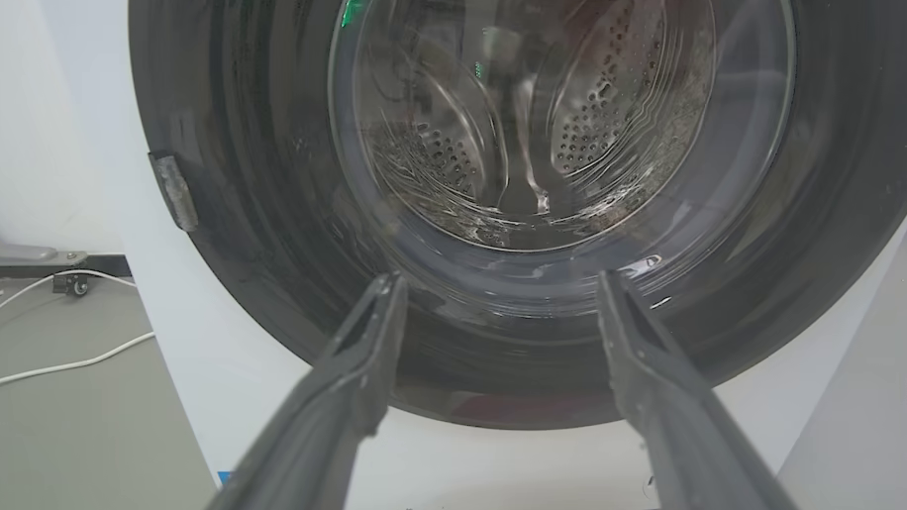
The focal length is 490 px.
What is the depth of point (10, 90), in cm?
77.5
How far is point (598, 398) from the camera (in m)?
0.40
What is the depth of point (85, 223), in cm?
91.9
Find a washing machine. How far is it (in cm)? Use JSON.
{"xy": [755, 85], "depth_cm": 34.0}
